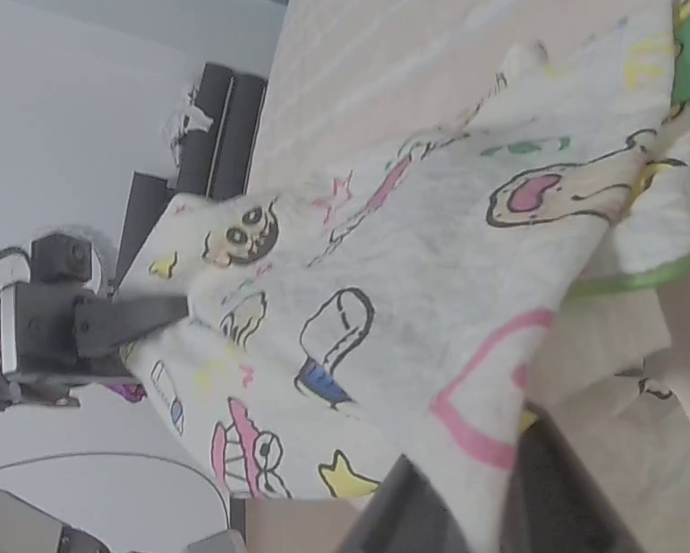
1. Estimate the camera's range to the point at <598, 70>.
11.0 cm
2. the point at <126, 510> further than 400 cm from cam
no
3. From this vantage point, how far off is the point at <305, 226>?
20.7 cm
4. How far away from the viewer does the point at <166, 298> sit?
25.1 cm
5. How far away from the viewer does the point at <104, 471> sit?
229.9 cm
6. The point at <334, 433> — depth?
13.5 cm
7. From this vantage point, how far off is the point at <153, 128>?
236.6 cm
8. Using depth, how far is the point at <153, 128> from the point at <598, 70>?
260.0 cm
